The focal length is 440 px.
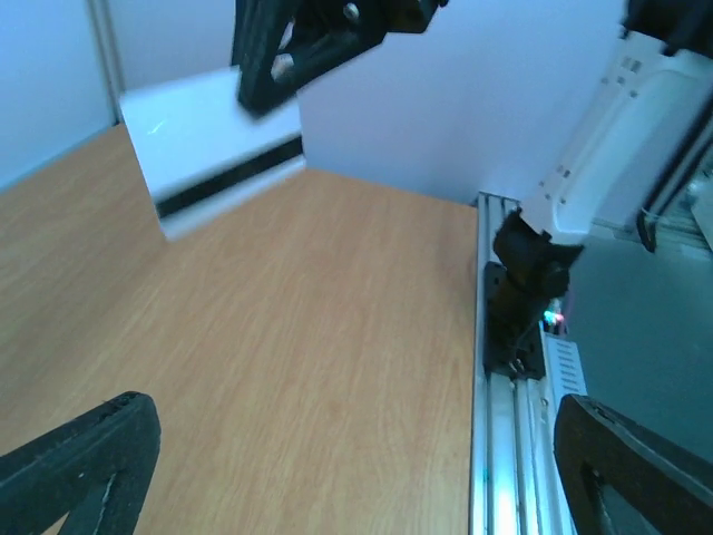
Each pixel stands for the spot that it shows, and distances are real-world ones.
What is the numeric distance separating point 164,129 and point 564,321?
55.5cm

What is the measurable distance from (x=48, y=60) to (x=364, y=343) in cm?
67.1

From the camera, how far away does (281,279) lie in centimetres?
57.5

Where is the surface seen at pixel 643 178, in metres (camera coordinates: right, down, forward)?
(0.487, -0.143, 0.724)

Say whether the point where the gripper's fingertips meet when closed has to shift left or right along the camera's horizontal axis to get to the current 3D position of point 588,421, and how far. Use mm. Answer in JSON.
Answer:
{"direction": "right", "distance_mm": 43}

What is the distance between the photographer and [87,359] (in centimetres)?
44.7

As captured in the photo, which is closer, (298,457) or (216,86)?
(216,86)

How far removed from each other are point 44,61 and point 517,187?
31.96 inches

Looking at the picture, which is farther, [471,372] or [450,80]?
[450,80]

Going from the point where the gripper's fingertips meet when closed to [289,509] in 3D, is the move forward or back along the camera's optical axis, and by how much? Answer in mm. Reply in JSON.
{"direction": "forward", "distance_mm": 271}

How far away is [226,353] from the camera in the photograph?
476 millimetres

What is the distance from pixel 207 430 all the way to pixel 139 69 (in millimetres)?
699

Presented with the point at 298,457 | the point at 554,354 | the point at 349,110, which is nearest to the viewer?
the point at 298,457

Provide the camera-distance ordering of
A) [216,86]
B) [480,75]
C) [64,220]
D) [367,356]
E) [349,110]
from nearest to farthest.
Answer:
[216,86], [367,356], [64,220], [480,75], [349,110]

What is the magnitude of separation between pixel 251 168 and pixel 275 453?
11.74 inches

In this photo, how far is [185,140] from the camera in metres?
0.171

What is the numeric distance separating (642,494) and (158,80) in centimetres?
92.5

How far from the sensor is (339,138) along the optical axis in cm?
79.2

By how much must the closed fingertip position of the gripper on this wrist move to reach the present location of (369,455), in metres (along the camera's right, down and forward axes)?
(0.015, 0.147, 0.317)

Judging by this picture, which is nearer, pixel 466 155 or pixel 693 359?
pixel 693 359

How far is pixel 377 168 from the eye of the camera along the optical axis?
2.663 feet

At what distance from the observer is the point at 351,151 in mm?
800

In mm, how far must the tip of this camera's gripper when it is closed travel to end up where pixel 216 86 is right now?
142

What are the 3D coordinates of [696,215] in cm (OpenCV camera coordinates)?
(64.9, -9.2, 81.5)

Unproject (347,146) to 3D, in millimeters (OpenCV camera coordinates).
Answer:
(-11, -215, 797)

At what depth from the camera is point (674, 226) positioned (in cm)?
80.5

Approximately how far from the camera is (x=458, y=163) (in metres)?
0.779
